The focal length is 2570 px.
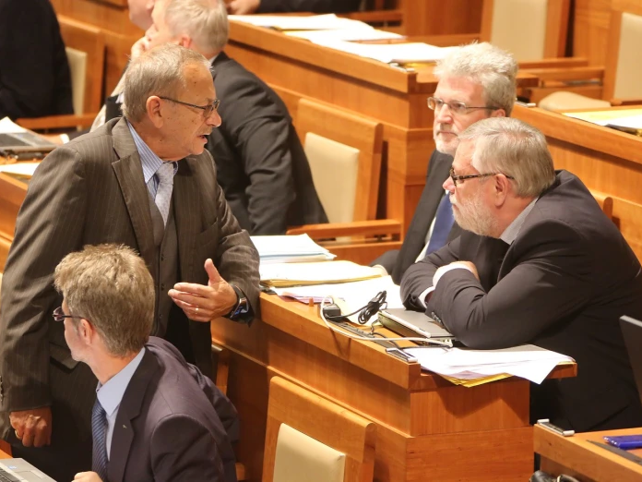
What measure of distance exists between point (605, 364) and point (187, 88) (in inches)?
49.6

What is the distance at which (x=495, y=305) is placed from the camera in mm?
5811

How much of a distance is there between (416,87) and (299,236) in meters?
1.50

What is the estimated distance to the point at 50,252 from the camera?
6090 millimetres

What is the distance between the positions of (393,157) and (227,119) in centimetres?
62

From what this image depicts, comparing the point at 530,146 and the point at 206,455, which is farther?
the point at 530,146

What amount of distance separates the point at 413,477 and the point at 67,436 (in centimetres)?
98

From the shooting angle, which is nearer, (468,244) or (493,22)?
(468,244)

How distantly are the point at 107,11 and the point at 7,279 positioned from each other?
737 cm

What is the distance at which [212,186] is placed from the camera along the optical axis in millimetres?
6795

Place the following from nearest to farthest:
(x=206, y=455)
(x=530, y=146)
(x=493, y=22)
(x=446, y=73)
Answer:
(x=206, y=455) < (x=530, y=146) < (x=446, y=73) < (x=493, y=22)

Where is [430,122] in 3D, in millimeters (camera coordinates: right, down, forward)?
(395, -428, 9299)

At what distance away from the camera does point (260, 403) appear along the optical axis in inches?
270

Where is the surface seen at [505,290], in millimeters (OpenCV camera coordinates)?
(419, 112, 5854)

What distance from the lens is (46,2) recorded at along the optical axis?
12829 millimetres

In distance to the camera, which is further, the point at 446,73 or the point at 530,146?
the point at 446,73

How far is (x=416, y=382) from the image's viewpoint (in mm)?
5689

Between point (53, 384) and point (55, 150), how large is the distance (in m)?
0.58

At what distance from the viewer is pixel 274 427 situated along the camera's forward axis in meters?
6.37

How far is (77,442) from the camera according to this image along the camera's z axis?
6.29 m

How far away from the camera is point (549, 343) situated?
607cm

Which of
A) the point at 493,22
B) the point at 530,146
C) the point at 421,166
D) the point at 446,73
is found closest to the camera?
the point at 530,146

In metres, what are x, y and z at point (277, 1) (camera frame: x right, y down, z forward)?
(-0.22, -1.19, 12.75)
